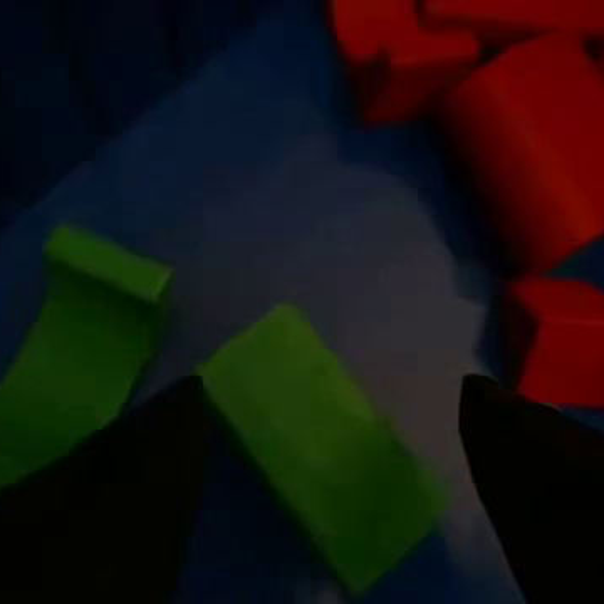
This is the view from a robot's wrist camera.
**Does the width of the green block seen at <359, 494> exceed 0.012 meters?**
yes

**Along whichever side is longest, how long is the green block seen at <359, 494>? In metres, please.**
approximately 0.061 meters

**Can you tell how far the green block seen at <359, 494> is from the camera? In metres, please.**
approximately 0.121 meters

